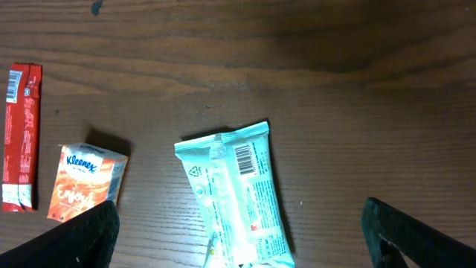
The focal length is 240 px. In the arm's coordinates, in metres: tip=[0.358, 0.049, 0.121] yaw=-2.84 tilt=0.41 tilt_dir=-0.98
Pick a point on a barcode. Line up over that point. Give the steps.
Barcode: at (15, 74)
Spot straight below the gripper: (252, 169)
Error right in the image: about -0.238 m
Error up in the image: about 0.086 m
Image right, in the arm's axes = (cos(yaw), sin(yaw)) = (cos(-2.84), sin(-2.84)) = (-0.955, -0.297)
Image up, in the arm's axes = (-sin(yaw), cos(yaw)) = (0.297, -0.955)
Move = error right * image right + error up * image up = -0.238 * (-0.955, -0.297) + 0.086 * (0.297, -0.955) = (0.253, -0.011) m
Goal = tip + move = (0.358, 0.049) + (0.253, -0.011) = (0.611, 0.038) m
Distance to move = sqrt(0.253^2 + (-0.011)^2) = 0.253 m
Lined up to begin with (within 0.02 m)? 0.253 >= 0.02, so no
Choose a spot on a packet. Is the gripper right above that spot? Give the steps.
Packet: at (224, 157)
Spot straight below the gripper: (252, 169)
Error right in the image: about -0.024 m
Error up in the image: about 0.010 m
Image right, in the arm's axes = (cos(yaw), sin(yaw)) = (cos(-2.84), sin(-2.84)) = (-0.955, -0.297)
Image up, in the arm's axes = (-sin(yaw), cos(yaw)) = (0.297, -0.955)
Move = error right * image right + error up * image up = -0.024 * (-0.955, -0.297) + 0.010 * (0.297, -0.955) = (0.026, -0.002) m
Goal = tip + move = (0.358, 0.049) + (0.026, -0.002) = (0.384, 0.047) m
Distance to move = sqrt(0.026^2 + (-0.002)^2) = 0.026 m
Lined up (within 0.02 m)? 0.026 >= 0.02, so no
